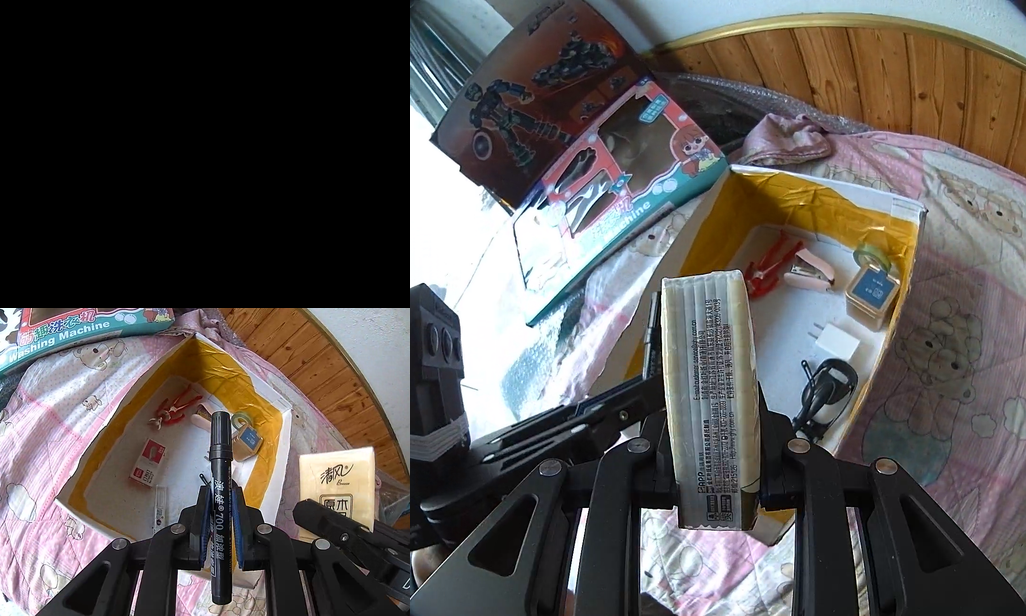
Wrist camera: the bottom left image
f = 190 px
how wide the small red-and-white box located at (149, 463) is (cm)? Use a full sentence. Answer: The real width of the small red-and-white box located at (149, 463) is roughly 3.6 cm.
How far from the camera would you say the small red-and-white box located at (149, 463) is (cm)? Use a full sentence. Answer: The z-distance from the camera to the small red-and-white box located at (149, 463) is 27.4 cm.
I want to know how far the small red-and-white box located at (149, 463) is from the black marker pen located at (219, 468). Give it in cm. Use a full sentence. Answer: The small red-and-white box located at (149, 463) and the black marker pen located at (219, 468) sit about 18.6 cm from each other.
